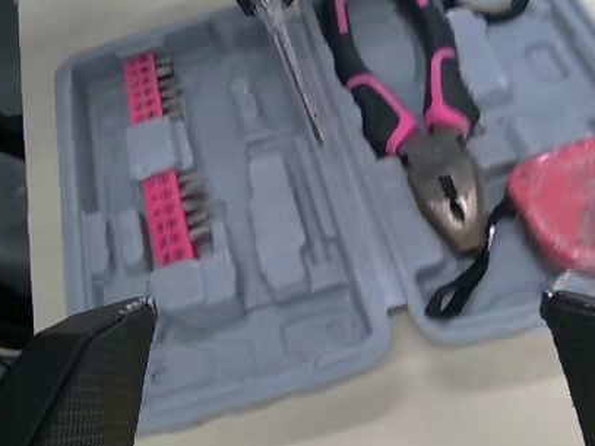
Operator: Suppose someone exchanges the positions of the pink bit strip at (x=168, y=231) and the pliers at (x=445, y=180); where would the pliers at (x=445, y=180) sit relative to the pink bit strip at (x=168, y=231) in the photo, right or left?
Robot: left
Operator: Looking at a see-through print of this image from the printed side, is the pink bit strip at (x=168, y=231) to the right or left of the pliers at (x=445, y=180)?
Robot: left
